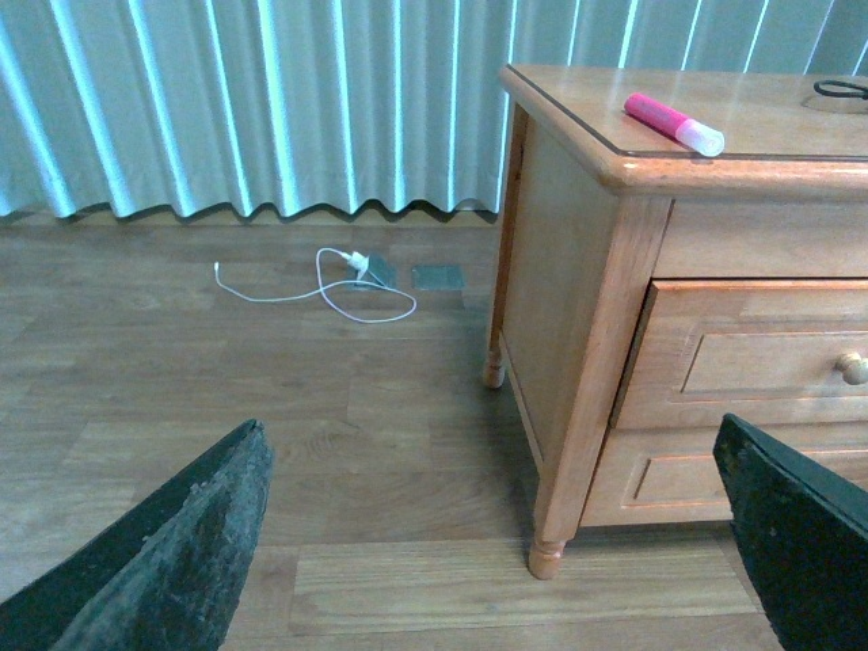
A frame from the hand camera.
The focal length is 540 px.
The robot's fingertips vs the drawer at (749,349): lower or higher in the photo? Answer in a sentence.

In the photo, the robot's fingertips appear lower than the drawer at (749,349).

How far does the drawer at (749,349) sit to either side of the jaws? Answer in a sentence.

The horizontal offset in the image from the tool tip to the drawer at (749,349) is 10.0 inches right.

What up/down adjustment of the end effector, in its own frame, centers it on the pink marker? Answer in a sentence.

Aligning the fingers with the pink marker, as seen in the wrist camera, takes a vertical move of 0.5 inches up.

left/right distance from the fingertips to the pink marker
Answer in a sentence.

In the left-right direction, the pink marker is displaced from the claw by 6.1 inches right.

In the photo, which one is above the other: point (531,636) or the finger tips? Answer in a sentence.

The finger tips appear above point (531,636) in the photo.

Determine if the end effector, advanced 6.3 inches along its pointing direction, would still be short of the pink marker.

Yes.

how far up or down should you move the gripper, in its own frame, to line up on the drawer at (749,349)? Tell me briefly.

Move 6.5 inches down.

